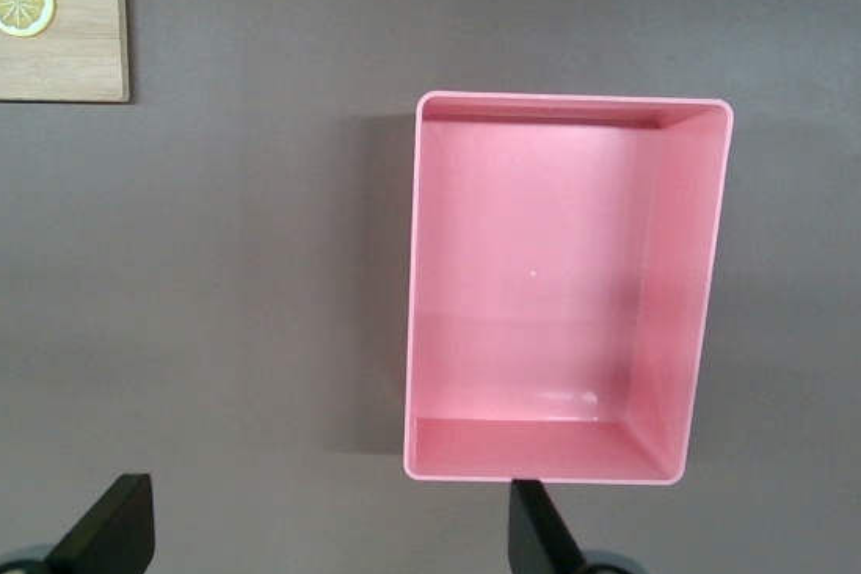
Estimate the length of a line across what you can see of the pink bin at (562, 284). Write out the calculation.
Physical size ≈ 25.7 cm
Opposite edges: (409, 284), (708, 295)
Apparent size = √((708 - 409)² + (295 - 284)²) = 299 px
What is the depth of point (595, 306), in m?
0.589
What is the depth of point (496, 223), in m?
0.573
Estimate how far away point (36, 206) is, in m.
0.573
